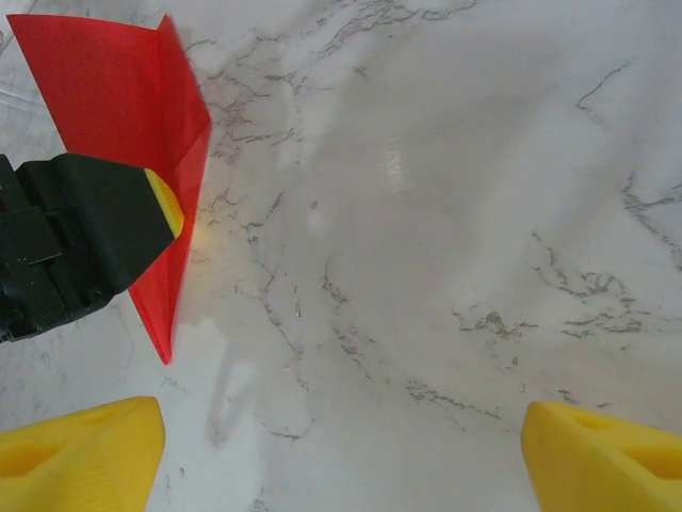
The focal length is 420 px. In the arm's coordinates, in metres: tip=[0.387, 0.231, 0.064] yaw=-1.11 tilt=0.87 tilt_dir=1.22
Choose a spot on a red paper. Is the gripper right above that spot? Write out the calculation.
Red paper: at (139, 107)
Spot straight below the gripper: (443, 394)
Error right in the image ≈ -0.165 m
Error up in the image ≈ 0.141 m
Image right, in the arm's axes = (cos(yaw), sin(yaw)) = (cos(-1.11), sin(-1.11)) = (0.445, -0.896)
Image up, in the arm's axes = (-sin(yaw), cos(yaw)) = (0.896, 0.445)
Move = error right × image right + error up × image up = -0.165 × (0.445, -0.896) + 0.141 × (0.896, 0.445) = (0.053, 0.211) m
New position = tip + move = (0.387, 0.231) + (0.053, 0.211) = (0.440, 0.442) m
Length of the move = √(0.053² + 0.211²) = 0.218 m
Lined up (within 0.02 m)? 0.218 ≥ 0.02, so no
